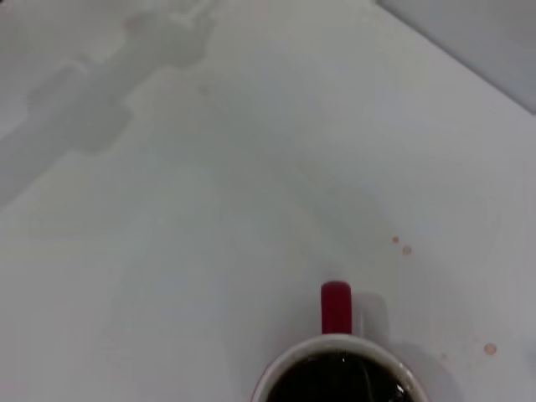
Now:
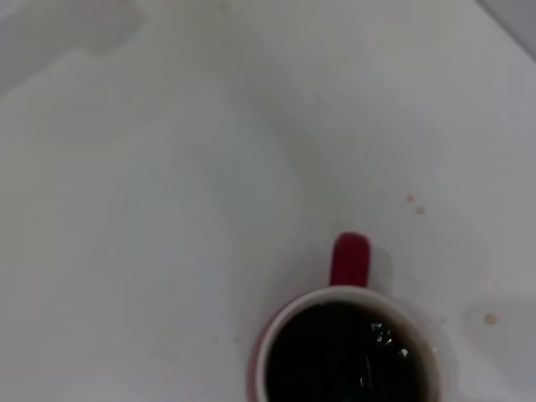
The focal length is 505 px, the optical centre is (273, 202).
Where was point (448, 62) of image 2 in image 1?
[413, 107]
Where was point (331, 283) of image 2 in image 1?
[322, 331]
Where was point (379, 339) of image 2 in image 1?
[372, 383]
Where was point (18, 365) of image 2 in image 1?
out of view
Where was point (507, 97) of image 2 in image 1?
[474, 132]
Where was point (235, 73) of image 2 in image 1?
[216, 145]
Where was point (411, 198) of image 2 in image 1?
[396, 240]
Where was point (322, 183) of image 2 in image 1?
[308, 237]
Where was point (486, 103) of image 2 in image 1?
[454, 140]
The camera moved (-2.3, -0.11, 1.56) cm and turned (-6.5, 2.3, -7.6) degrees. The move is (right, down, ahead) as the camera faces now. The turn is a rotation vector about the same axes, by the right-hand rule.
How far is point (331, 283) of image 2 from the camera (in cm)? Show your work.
In image 1: (322, 331)
Lens distortion: small
With the camera's turn undone = (322, 331) rotated by (6.5, -2.3, 7.6) degrees = (287, 275)
Parallax in x = 287 - 331 = -44 px
Pixels from centre = 287 - 273 = 14 px
Depth = (focal length * move right - pixels from centre * move ahead) / parallax = (505 * (-2.3) - 14 * 1.56) / (-44) = (-1161.5 - 21.84) / (-44) = -1183.34 / (-44) = 26.9 cm
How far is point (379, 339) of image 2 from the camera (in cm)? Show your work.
In image 1: (372, 383)
Lens distortion: small
With the camera's turn undone = (372, 383) rotated by (6.5, -2.3, 7.6) degrees = (328, 329)
Parallax in x = 328 - 379 = -51 px
Pixels from centre = 328 - 273 = 55 px
Depth = (focal length * move right - pixels from centre * move ahead) / parallax = (505 * (-2.3) - 55 * 1.56) / (-51) = (-1161.5 - 85.8) / (-51) = -1247.3 / (-51) = 24.5 cm
